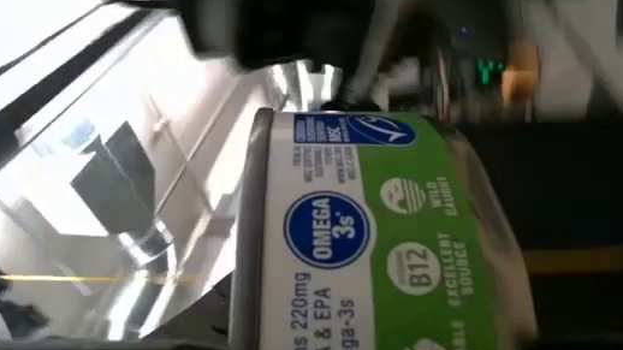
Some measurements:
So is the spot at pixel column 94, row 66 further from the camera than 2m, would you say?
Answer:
no
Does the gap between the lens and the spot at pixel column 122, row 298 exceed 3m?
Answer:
no
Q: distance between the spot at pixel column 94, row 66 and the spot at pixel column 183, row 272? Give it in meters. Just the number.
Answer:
1.31
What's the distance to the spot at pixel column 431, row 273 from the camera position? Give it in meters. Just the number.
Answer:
0.06
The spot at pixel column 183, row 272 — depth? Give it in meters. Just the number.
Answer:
2.11
